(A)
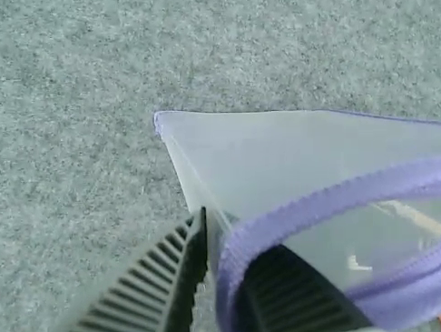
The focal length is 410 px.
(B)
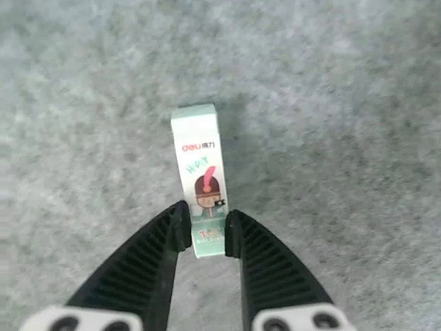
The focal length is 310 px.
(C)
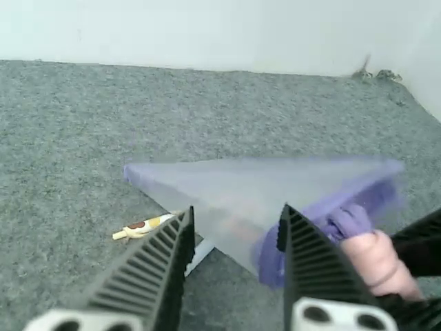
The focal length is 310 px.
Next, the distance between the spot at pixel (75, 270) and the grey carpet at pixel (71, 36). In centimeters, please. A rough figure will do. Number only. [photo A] 15
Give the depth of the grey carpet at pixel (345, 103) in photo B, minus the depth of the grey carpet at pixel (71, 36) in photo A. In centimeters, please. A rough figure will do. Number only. -16
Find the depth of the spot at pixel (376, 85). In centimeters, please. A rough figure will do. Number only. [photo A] 33
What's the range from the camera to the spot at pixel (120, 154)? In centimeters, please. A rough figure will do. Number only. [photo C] 34
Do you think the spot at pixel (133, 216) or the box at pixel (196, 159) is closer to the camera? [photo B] box at pixel (196, 159)
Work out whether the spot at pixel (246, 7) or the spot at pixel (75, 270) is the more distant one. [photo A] spot at pixel (246, 7)
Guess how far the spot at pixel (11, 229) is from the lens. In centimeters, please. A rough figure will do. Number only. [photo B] 14
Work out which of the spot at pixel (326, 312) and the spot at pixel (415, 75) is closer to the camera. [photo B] spot at pixel (326, 312)
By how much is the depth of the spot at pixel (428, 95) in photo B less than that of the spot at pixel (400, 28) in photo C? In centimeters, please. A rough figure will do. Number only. 47
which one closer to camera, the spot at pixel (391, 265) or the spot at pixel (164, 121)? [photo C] spot at pixel (391, 265)
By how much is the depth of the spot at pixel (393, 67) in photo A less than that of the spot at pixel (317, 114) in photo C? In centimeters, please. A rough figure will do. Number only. 16
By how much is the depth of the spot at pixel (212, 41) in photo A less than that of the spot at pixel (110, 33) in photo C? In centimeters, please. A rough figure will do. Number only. 11
